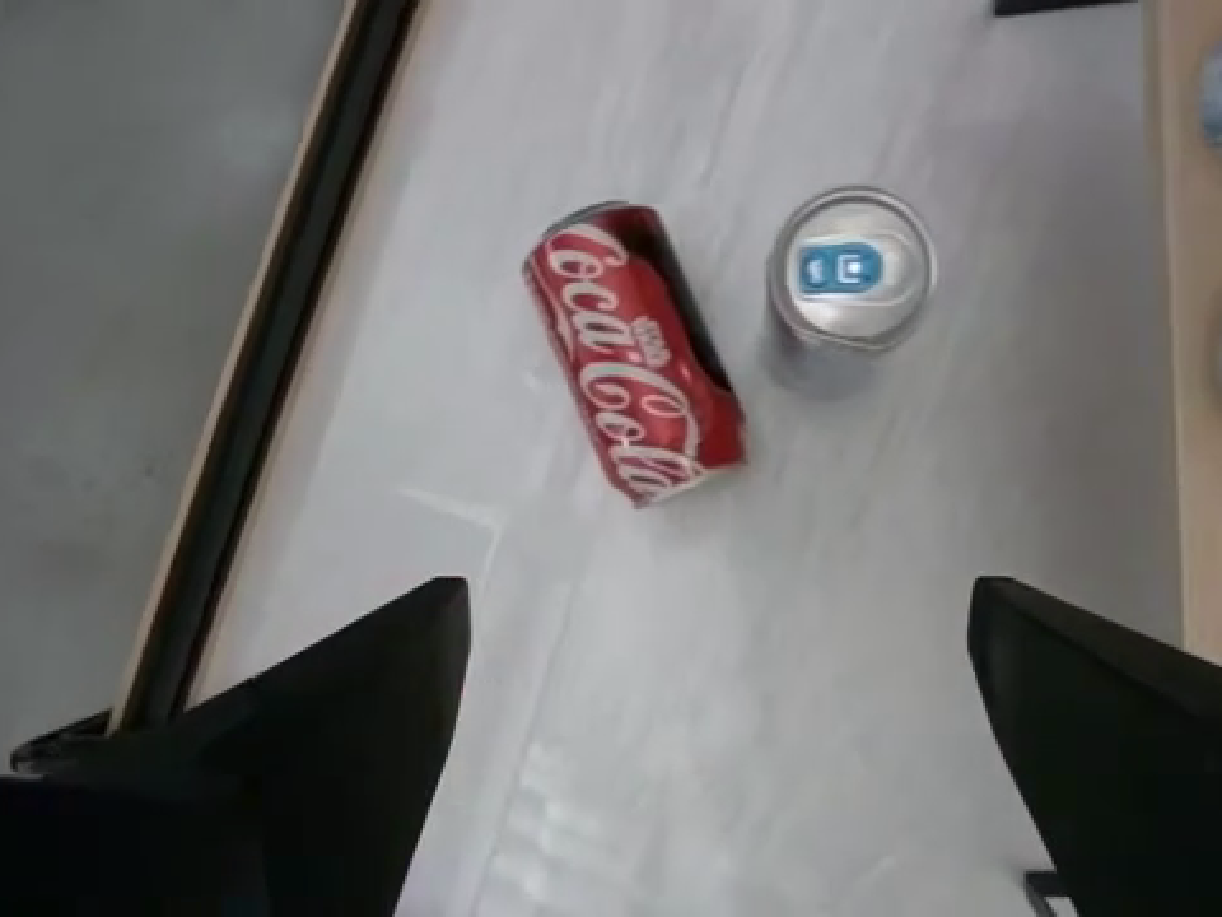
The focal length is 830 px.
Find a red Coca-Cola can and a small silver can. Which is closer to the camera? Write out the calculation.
Red Coca-Cola can: pixel (647, 383), depth: about 32.8 cm
Small silver can: pixel (851, 271), depth: about 25.1 cm
Compare the depths: 25.1 < 32.8
Closer: small silver can
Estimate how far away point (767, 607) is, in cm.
38.8
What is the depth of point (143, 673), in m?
0.420
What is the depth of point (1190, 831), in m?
0.068
